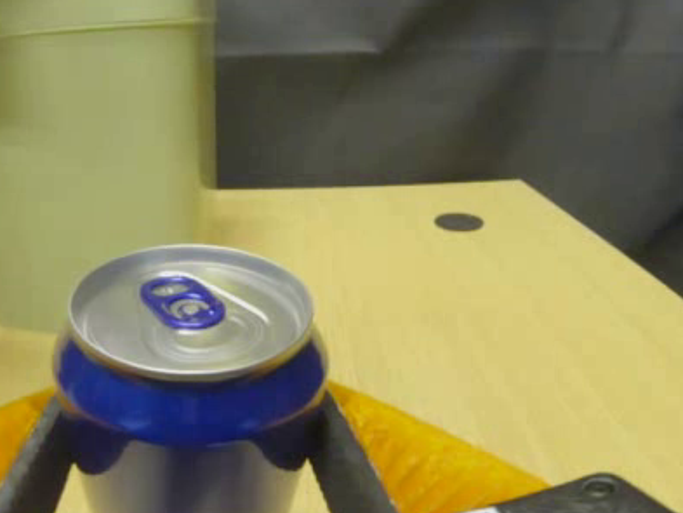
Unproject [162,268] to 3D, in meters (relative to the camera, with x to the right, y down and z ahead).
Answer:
(-0.042, 0.004, 0.128)

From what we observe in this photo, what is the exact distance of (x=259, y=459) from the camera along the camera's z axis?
0.114 meters

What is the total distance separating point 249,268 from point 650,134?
0.807 m

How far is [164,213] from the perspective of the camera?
35.8 centimetres

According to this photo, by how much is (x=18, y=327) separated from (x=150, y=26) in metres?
0.281

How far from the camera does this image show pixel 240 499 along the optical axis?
120mm

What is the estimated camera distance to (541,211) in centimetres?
65.9

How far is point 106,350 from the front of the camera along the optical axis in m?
0.103

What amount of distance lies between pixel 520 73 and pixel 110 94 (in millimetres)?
598

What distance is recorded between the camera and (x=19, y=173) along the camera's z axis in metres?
0.320

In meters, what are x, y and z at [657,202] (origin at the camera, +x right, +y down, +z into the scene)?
(0.517, -0.064, 0.783)

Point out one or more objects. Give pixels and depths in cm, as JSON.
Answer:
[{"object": "bin", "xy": [70, 150], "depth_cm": 31.8}, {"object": "wooden table", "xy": [543, 341], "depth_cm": 40.1}]

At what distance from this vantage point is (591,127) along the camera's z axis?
743 millimetres

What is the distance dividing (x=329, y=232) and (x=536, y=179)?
14.74 inches

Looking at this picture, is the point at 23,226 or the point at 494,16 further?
the point at 494,16

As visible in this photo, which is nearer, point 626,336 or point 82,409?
point 82,409

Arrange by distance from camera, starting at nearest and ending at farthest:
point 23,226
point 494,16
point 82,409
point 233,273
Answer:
1. point 82,409
2. point 233,273
3. point 23,226
4. point 494,16

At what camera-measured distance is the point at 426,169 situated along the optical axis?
2.574ft
